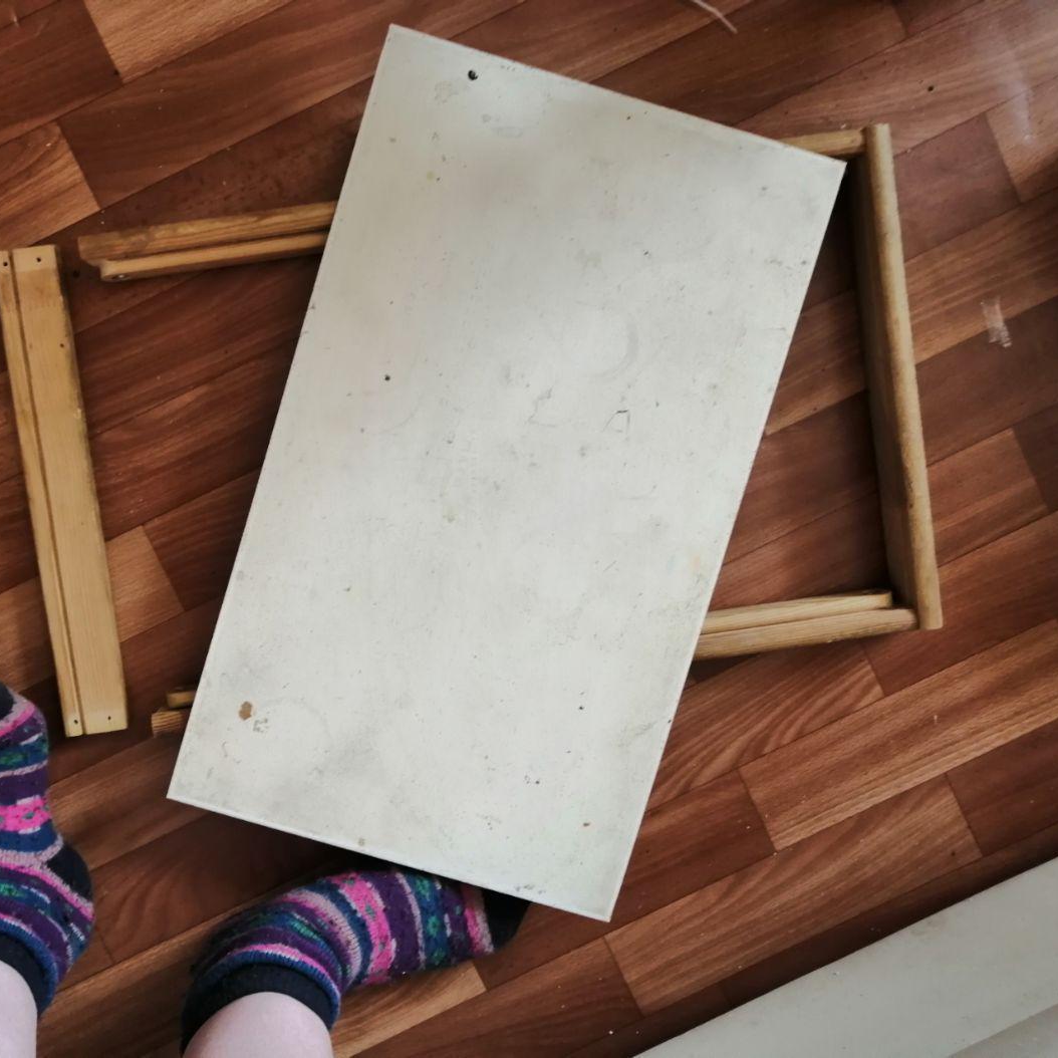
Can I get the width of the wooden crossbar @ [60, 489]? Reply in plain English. The breadth of the wooden crossbar @ [60, 489] is about 2 inches.
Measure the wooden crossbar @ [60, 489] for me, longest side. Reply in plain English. At its longest, the wooden crossbar @ [60, 489] measures roughly 14 inches.
